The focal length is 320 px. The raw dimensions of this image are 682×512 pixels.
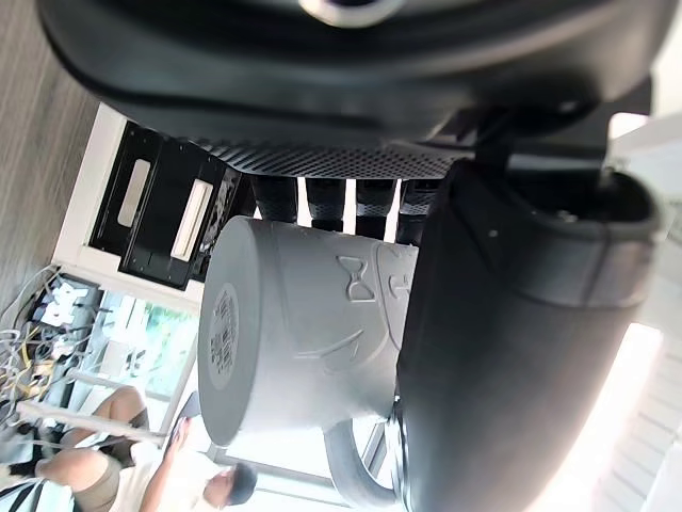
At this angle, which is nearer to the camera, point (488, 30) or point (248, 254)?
point (488, 30)

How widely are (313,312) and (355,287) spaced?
0.016 metres

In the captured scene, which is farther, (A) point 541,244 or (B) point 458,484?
(B) point 458,484

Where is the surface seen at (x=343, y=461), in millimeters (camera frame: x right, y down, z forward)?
(-4, 55, 93)

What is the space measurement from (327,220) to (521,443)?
4.21 inches

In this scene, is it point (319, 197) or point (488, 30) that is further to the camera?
point (319, 197)

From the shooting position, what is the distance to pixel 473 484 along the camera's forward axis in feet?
0.219

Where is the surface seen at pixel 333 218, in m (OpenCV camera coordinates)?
(-0.010, -0.023, 0.140)

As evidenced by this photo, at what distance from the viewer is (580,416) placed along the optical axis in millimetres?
56

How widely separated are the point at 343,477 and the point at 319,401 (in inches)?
1.01

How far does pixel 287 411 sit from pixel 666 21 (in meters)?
0.103

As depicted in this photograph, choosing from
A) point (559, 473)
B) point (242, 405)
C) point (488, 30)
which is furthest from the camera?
point (242, 405)

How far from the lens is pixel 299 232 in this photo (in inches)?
3.98

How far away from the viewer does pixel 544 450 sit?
0.199ft

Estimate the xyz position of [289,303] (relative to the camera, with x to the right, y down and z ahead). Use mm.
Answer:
(-19, 9, 88)

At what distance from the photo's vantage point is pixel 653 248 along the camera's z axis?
4.5cm

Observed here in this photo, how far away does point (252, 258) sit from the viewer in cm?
9.1

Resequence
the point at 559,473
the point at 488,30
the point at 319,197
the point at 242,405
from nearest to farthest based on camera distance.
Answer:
the point at 488,30, the point at 559,473, the point at 242,405, the point at 319,197

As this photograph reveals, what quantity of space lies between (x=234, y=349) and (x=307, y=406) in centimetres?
2.7

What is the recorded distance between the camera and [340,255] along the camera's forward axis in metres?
0.104

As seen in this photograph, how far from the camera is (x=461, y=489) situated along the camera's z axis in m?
0.068

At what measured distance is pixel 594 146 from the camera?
0.158 feet

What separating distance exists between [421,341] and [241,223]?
6.6cm
